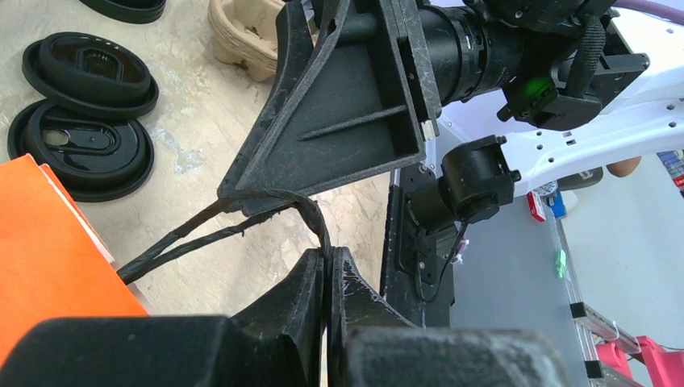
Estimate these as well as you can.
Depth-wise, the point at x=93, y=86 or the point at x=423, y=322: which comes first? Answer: the point at x=93, y=86
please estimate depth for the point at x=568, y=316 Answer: 693 mm
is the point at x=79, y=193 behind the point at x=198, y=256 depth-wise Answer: no
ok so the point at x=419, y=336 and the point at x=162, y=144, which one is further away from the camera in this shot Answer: the point at x=162, y=144
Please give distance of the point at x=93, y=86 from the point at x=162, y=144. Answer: 70 mm
